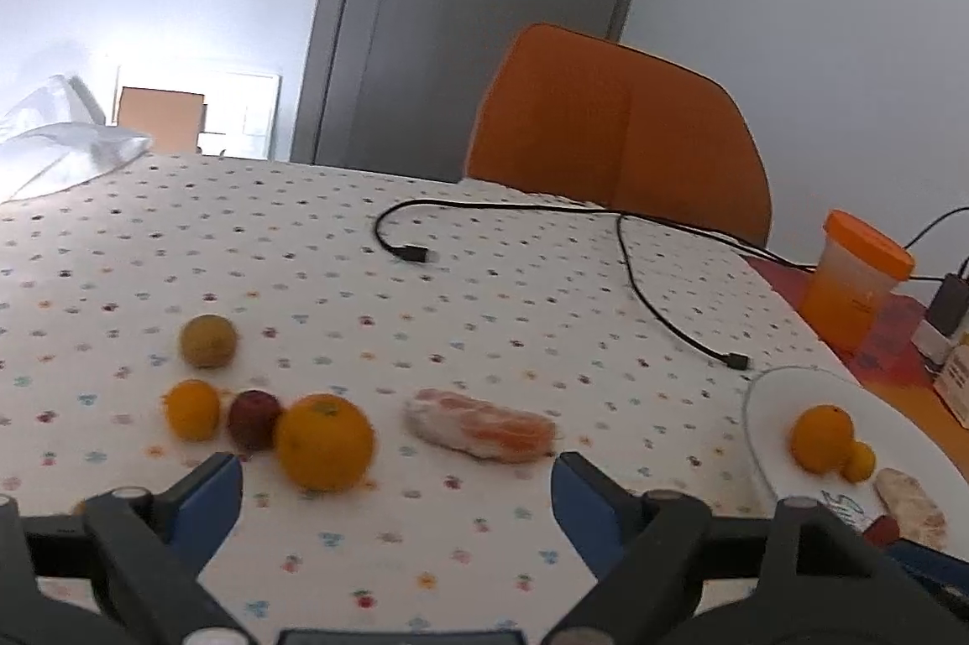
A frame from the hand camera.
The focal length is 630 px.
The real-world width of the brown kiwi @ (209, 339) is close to 1.1 inches.
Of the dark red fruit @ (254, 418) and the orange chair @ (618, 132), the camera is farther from the orange chair.
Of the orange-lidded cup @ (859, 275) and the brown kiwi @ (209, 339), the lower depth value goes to the brown kiwi.
